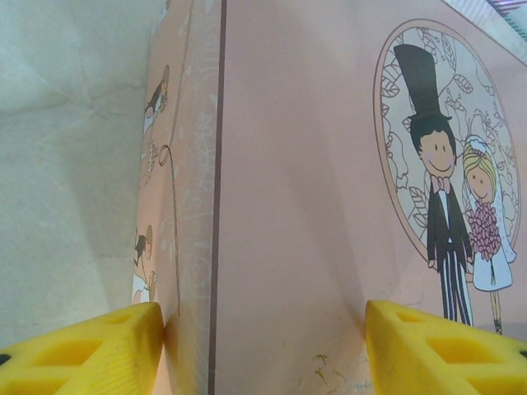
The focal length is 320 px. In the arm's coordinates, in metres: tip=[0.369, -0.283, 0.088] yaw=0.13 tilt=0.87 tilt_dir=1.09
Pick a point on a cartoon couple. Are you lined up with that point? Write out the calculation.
Cartoon couple: pixel (453, 214)
Where the gripper would land, going straight down: (261, 320)
Gap right in the picture ≈ 0.088 m
Gap up in the picture ≈ 0.037 m
Picture right, in the arm's axes = (cos(yaw), sin(yaw)) = (cos(0.13), sin(0.13)) = (0.992, 0.130)
Picture up, in the arm's axes = (-sin(yaw), cos(yaw)) = (-0.130, 0.992)
Move = gap right * picture right + gap up * picture up = 0.088 * (0.992, 0.130) + 0.037 * (-0.130, 0.992) = (0.082, 0.048) m
New position = tip + move = (0.369, -0.283) + (0.082, 0.048) = (0.451, -0.235) m
Length of the move = sqrt(0.082^2 + 0.048^2) = 0.095 m
Lined up (within 0.02 m)? 0.095 >= 0.02, so no
